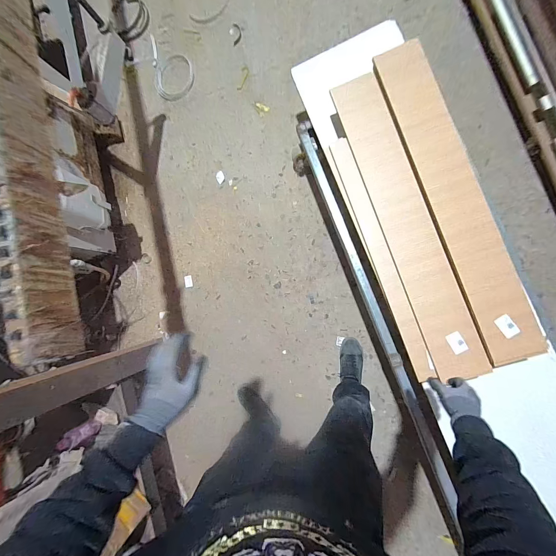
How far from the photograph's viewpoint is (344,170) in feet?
3.109

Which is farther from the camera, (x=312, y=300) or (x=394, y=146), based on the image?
(x=312, y=300)

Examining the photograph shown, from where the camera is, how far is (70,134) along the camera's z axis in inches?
47.62

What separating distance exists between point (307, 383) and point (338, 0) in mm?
1795

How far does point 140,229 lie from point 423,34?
5.396 feet

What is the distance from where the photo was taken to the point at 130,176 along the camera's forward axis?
148.9cm

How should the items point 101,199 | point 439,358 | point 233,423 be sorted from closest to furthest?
1. point 439,358
2. point 101,199
3. point 233,423

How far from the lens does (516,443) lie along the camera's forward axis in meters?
1.170

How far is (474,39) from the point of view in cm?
114.3

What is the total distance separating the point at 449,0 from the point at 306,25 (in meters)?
0.617

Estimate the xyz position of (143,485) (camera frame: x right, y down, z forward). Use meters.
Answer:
(-0.528, 0.817, 1.087)

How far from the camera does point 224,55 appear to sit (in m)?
1.394

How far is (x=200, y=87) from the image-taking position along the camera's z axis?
142.3cm

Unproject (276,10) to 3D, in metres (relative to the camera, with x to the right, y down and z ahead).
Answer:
(-0.009, -1.254, 1.297)

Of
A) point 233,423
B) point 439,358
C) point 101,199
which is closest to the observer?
point 439,358

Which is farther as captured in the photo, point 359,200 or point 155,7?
point 155,7

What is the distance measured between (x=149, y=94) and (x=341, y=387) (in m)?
1.739

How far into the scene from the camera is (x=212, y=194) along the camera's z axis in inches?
55.69

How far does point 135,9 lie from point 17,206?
162.8cm

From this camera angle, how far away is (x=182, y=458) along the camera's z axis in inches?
54.81

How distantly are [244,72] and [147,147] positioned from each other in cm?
63.2

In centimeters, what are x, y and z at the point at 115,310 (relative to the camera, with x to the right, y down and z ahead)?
(-86.9, 17.5, 148.0)

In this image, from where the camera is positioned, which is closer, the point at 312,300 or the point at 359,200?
the point at 359,200
